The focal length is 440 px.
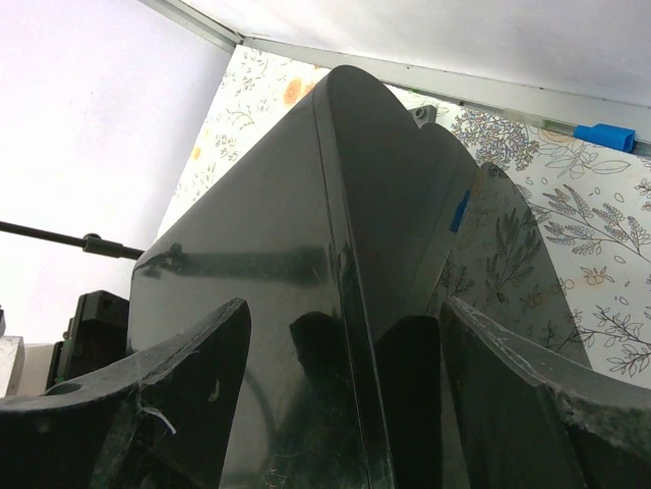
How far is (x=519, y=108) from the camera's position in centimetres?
32.9

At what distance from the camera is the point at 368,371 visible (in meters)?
0.115

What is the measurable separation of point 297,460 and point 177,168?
768 millimetres

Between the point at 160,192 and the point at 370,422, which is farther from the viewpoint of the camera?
the point at 160,192

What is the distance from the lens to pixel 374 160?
0.164 metres

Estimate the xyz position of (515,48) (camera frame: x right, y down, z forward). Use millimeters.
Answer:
(124, -128, 280)

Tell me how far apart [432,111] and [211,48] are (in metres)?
0.534

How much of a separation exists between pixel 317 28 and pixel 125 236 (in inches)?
21.79

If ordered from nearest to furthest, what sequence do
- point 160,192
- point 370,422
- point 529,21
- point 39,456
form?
point 39,456 < point 370,422 < point 529,21 < point 160,192

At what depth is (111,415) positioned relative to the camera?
63 millimetres

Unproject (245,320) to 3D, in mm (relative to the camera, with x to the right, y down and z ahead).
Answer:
(-25, 24, 141)

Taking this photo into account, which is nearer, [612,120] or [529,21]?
[529,21]

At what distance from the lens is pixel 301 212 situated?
15.7 centimetres

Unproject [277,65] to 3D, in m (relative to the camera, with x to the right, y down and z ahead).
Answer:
(-0.065, -0.244, 0.605)

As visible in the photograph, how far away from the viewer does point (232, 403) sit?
0.407ft

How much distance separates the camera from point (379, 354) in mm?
117

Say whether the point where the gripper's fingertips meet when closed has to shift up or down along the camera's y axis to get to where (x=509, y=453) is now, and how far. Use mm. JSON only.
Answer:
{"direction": "down", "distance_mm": 21}

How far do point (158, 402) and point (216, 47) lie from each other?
31.33 inches

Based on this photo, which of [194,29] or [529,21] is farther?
[194,29]

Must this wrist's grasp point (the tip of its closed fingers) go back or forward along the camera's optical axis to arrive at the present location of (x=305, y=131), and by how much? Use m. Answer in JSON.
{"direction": "forward", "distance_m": 0.020}

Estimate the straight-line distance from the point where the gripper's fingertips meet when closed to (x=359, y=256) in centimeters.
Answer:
2.4

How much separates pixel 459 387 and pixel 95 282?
84.9cm

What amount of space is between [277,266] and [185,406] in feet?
0.247

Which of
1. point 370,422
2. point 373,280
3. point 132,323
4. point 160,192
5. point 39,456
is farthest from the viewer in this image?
point 160,192

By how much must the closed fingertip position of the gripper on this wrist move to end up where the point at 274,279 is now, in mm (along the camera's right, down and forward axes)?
(-25, -7, 11)

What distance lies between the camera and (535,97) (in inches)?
12.65

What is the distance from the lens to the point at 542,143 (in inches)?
11.61
